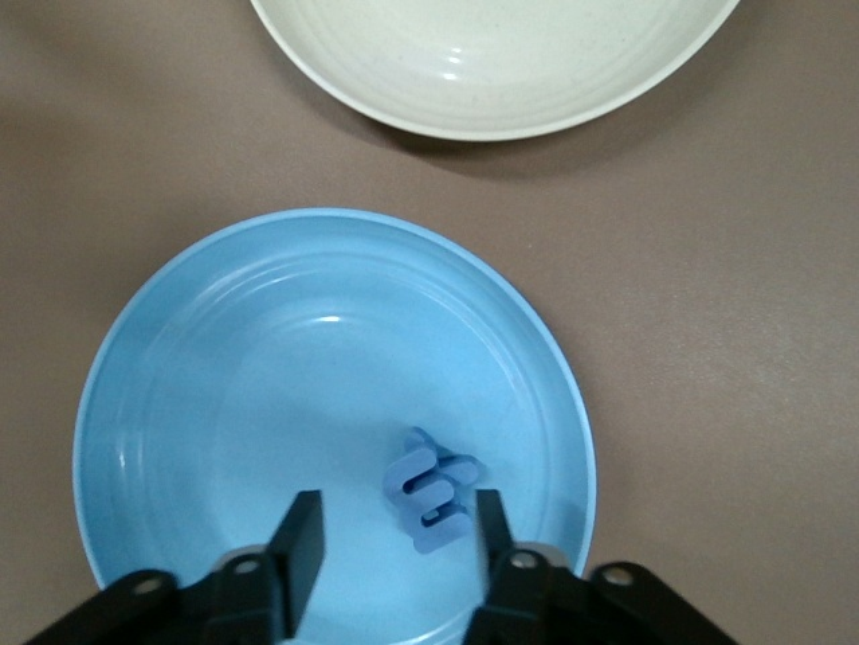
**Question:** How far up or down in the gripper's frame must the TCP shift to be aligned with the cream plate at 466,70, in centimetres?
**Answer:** Shift 16.1 cm up.

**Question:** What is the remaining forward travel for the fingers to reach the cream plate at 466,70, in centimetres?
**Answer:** About 7.6 cm along the axis.

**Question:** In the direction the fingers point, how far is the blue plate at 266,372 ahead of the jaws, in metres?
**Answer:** That'd be 0.071 m.

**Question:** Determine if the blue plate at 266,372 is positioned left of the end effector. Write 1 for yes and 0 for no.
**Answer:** 1

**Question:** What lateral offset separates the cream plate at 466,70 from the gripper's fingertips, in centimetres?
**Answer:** That's 2.6 cm to the right.

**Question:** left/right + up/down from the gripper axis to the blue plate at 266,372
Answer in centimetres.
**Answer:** The gripper should go 6.2 cm to the left and 3.0 cm up.

